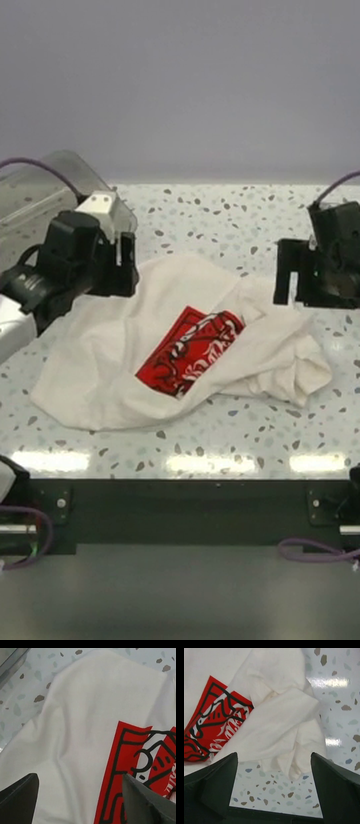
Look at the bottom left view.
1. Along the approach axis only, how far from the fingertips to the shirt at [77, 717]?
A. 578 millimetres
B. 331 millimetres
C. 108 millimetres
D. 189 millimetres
D
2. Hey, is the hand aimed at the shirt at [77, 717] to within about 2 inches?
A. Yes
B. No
B
